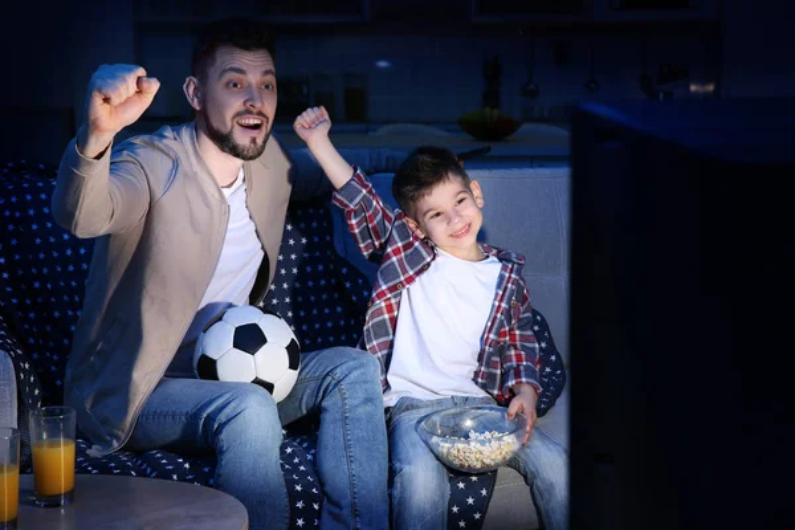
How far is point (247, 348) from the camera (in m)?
1.990
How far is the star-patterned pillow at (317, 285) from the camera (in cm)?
241.6
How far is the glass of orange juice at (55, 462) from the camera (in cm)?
153.2
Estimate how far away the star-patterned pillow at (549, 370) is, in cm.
242.6
